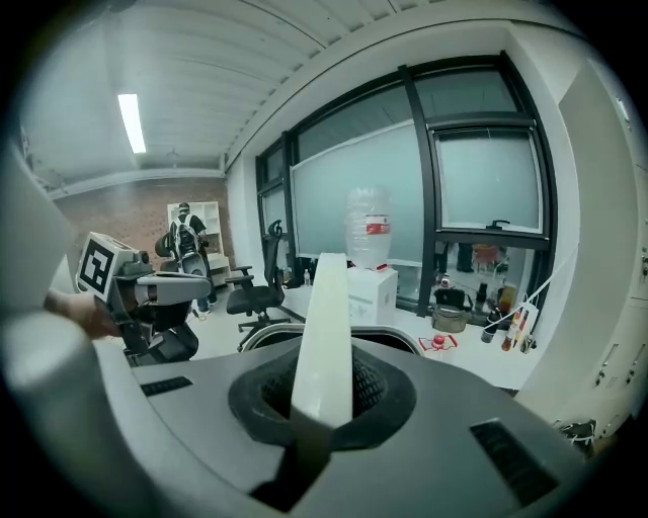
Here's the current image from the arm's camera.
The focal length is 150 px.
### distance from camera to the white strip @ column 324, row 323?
0.08 meters

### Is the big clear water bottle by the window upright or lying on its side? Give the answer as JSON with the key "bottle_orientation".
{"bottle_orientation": "upright"}

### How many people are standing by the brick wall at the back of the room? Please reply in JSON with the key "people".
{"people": 1}

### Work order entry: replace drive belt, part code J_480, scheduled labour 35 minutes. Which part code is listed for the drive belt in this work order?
J_480

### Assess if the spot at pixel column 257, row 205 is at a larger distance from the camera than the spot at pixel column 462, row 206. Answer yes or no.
Yes

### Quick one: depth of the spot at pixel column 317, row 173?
1.67 meters

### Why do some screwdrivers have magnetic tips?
A magnetic tip holds steel screws in place so they are easier to position and less likely to drop.

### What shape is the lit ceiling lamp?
It is a long, narrow rectangle.

